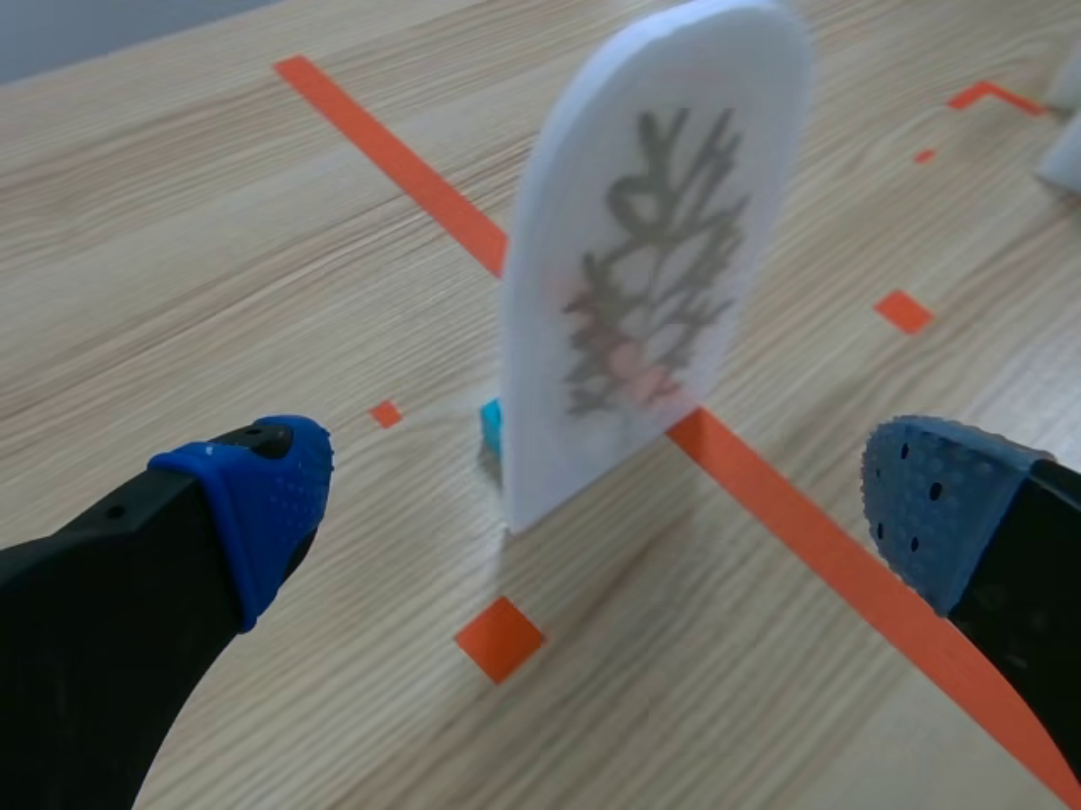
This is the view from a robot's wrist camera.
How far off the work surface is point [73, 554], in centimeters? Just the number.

13.9

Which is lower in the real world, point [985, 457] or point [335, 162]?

point [335, 162]

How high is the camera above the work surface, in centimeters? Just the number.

20.2

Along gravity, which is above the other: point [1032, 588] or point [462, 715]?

point [1032, 588]

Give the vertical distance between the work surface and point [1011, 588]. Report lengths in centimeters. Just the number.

12.5

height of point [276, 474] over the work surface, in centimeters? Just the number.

11.6

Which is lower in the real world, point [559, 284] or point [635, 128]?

point [559, 284]

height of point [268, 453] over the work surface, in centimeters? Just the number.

11.8

